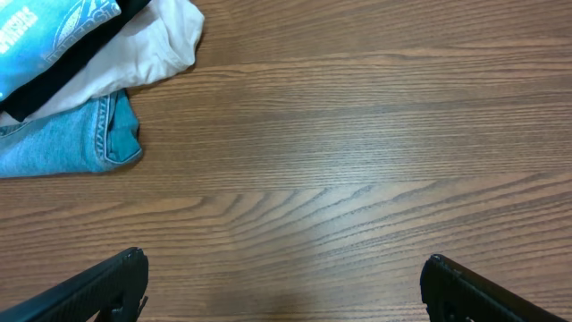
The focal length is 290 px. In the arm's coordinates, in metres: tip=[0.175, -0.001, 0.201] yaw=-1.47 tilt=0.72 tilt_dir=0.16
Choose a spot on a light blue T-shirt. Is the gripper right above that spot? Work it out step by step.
Light blue T-shirt: pixel (45, 25)
Going straight down, the gripper lands at: (295, 248)
Gap right in the image ≈ -0.205 m
Gap up in the image ≈ 0.176 m
Image right, in the arm's axes = (cos(yaw), sin(yaw)) = (cos(-1.47), sin(-1.47)) = (0.101, -0.995)
Image up, in the arm's axes = (-sin(yaw), cos(yaw)) = (0.995, 0.101)
Move = gap right × image right + gap up × image up = -0.205 × (0.101, -0.995) + 0.176 × (0.995, 0.101) = (0.154, 0.222) m
Goal = tip + move = (0.175, -0.001) + (0.154, 0.222) = (0.329, 0.221) m
Length of the move = √(0.154² + 0.222²) = 0.270 m
Lined up (within 0.02 m)? 0.270 ≥ 0.02, so no
